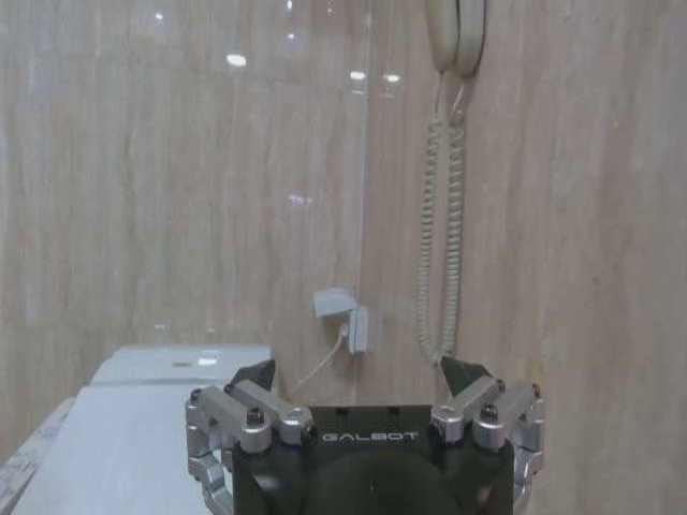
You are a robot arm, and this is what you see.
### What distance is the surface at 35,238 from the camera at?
95.4 cm.

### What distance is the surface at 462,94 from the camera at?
47.0 cm.

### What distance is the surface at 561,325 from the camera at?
29.9 cm.

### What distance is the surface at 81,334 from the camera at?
97.7 cm.

